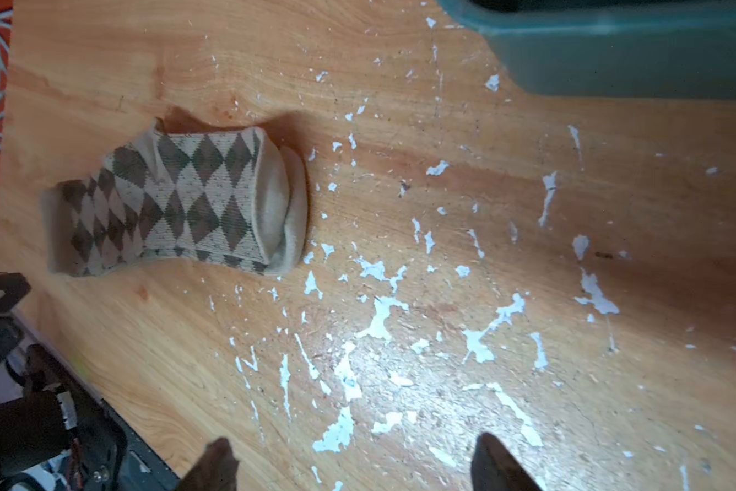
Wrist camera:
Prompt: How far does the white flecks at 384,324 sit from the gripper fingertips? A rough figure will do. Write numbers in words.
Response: four inches

